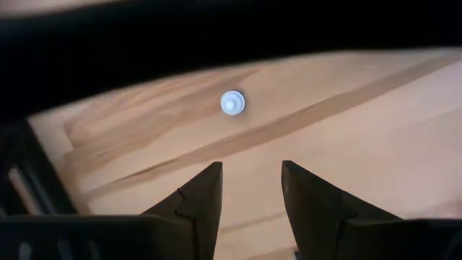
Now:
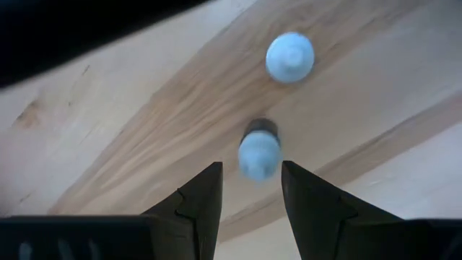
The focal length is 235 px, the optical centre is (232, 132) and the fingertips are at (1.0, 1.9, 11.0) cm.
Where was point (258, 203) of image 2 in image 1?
[235, 135]
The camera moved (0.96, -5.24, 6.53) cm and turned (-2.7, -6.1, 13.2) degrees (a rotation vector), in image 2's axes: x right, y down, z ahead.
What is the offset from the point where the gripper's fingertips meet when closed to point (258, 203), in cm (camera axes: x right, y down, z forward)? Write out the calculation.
In image 1: (235, 135)
Lens distortion: small
Corrected for the turn = (235, 135) rotated by (2.7, 6.1, -13.2) degrees = (259, 120)
Parallax in y = 120 - 203 = -83 px
Pixels from centre = 120 - 132 = -12 px
Depth = (focal length × move down - pixels from centre × move ahead) / parallax = (235 × (-5.24) - (-12) × 6.53) / (-83) = (-1231.4 - (-78.36)) / (-83) = -1153.04 / (-83) = 13.9 cm
Right of the camera = (x - centre x) × depth / focal length = (258 - 232) × 13.9 / 235 = 1.5 cm
Down from the camera = (y - centre y) × depth / focal length = (203 - 132) × 13.9 / 235 = 4.2 cm
Offset = (right, down, depth) - fingertips = (1.5, 4.2, 13.9) - (1.0, 1.9, 11.0) = (0.5, 2.3, 2.9) cm
Would closing now pinch that exact spot? no
